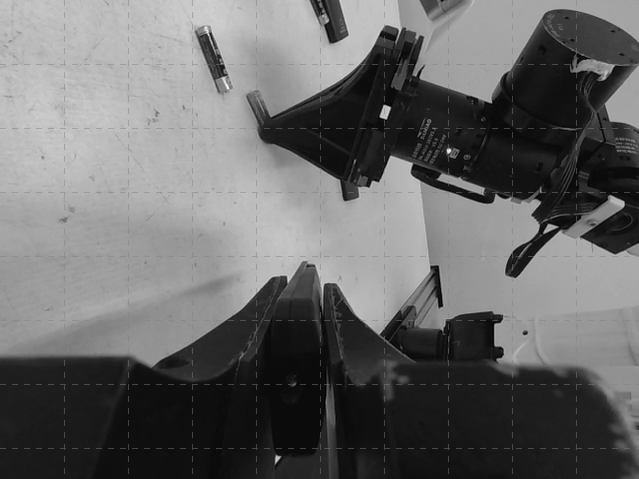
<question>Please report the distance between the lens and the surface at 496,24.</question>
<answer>roughly 69.1 centimetres</answer>
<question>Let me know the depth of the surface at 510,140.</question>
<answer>roughly 25.7 centimetres</answer>
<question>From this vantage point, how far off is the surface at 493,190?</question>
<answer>roughly 27.9 centimetres</answer>
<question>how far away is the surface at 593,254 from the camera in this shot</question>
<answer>roughly 70.0 centimetres</answer>
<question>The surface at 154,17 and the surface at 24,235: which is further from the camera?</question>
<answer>the surface at 154,17</answer>
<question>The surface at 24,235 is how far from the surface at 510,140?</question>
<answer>roughly 27.6 centimetres</answer>
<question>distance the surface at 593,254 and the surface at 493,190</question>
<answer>roughly 56.5 centimetres</answer>
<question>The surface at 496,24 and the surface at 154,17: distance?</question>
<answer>roughly 67.1 centimetres</answer>
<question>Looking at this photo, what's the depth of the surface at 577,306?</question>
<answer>roughly 73.1 centimetres</answer>
